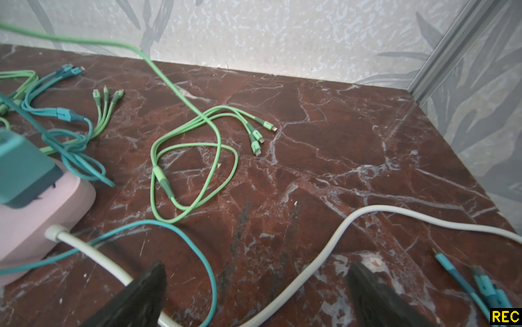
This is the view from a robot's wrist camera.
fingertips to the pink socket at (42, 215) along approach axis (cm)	6
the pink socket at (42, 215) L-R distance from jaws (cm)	left 17
